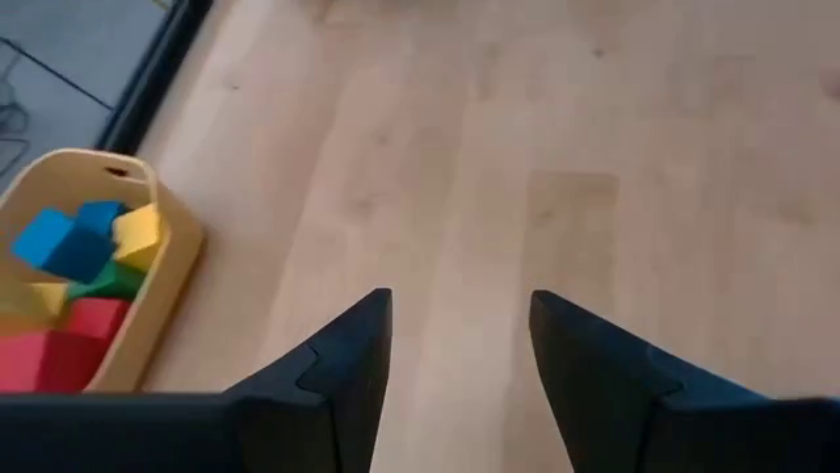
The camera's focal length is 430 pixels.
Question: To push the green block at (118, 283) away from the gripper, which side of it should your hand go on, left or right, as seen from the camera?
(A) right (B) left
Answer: A

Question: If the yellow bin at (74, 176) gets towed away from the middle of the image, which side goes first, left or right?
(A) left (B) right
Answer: A

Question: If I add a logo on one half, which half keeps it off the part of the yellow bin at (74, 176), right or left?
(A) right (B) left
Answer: A

